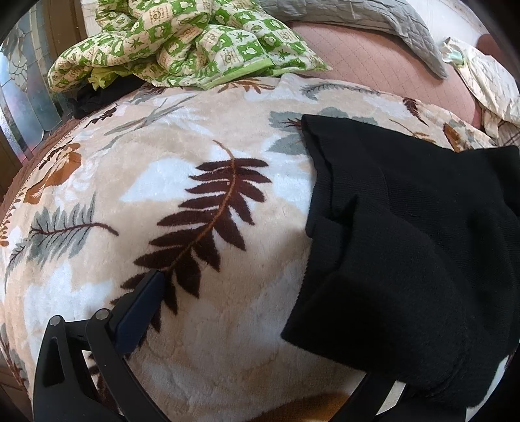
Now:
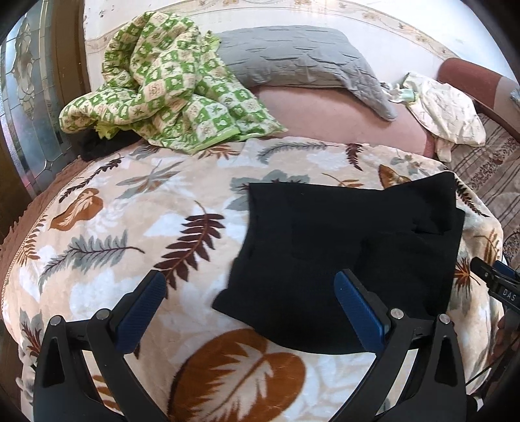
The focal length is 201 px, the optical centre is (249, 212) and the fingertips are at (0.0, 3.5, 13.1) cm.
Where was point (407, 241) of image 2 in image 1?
[512, 224]
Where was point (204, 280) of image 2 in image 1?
[235, 295]
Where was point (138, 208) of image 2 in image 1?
[117, 154]
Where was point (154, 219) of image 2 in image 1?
[140, 171]
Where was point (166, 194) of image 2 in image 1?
[165, 129]
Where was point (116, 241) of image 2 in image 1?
[82, 212]
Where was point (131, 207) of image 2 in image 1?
[107, 155]
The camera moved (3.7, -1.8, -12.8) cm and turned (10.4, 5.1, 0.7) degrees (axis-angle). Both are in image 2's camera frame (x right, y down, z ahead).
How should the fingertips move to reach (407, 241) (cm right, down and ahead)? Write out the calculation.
Same point in image 1: (512, 224)
Lens distortion: too large to triangulate
Estimated depth ≈ 19.6 cm
Right of the camera ≈ 20.2 cm
Down from the camera ≈ 3.8 cm
Offset = (right, down, depth) - fingertips = (20.2, 3.8, 19.6) - (0.0, 3.5, 13.1) = (20.2, 0.3, 6.5) cm
Would closing now pinch that exact spot? no
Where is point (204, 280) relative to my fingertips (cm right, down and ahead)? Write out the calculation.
Same point in image 1: (235, 295)
Lens distortion: small
Without the rotation = (235, 295) rotated by (-10.4, -5.1, -0.7) degrees = (216, 343)
Parallax in y = 343 - 280 = 63 px
Pixels from centre = 343 - 212 = 131 px
Depth = (focal length · move down - pixels from centre · move ahead) / parallax = (201 · (-1.8) - 131 · (-12.8)) / 63 = (-361.8 - (-1676.8)) / 63 = 1315 / 63 = 20.9 cm
Right of the camera ≈ -5.0 cm
Down from the camera ≈ 7.7 cm
Offset = (right, down, depth) - fingertips = (-5.0, 7.7, 20.9) - (0.0, 3.5, 13.1) = (-5.0, 4.2, 7.8) cm
Would closing now pinch that exact spot? no
